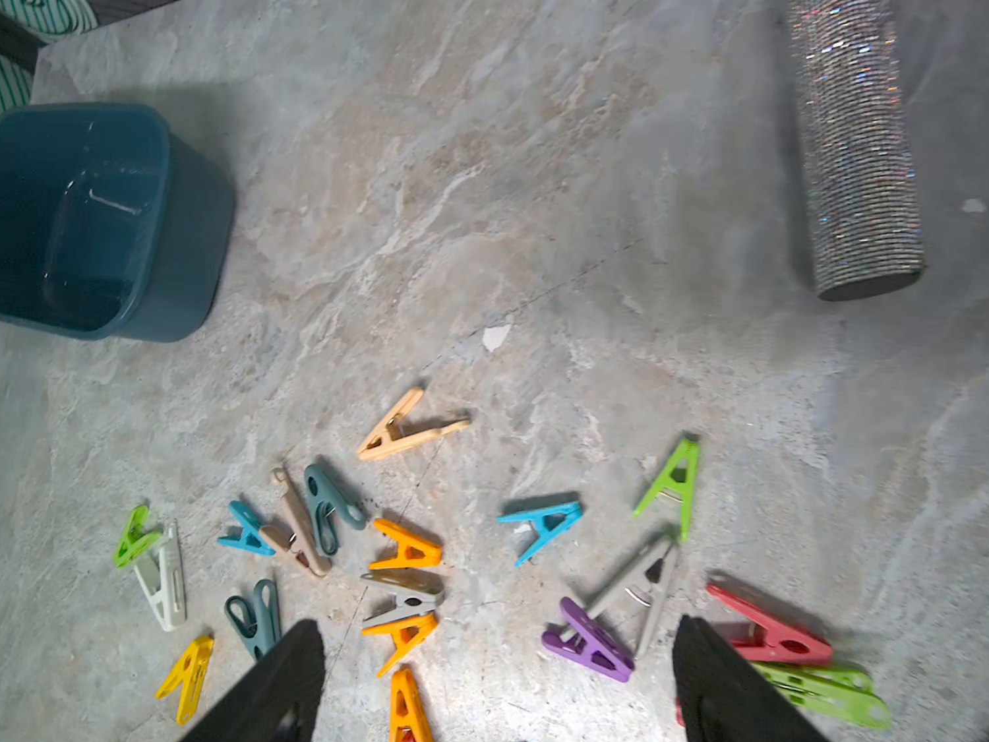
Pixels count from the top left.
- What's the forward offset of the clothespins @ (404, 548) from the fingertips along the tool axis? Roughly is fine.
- 14 cm ahead.
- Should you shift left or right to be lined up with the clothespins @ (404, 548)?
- For the clothespins @ (404, 548), it's left.
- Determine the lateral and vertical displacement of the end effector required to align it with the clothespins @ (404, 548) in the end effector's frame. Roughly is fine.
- Move 5 cm left and 12 cm down.
